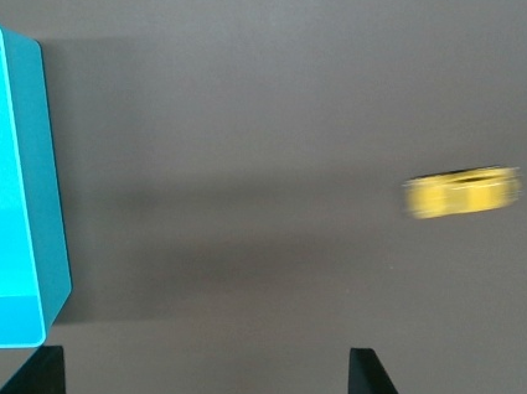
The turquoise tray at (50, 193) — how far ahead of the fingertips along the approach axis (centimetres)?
Approx. 36 cm.
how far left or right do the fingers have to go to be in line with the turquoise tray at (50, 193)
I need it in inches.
Something like 8 in to the left.
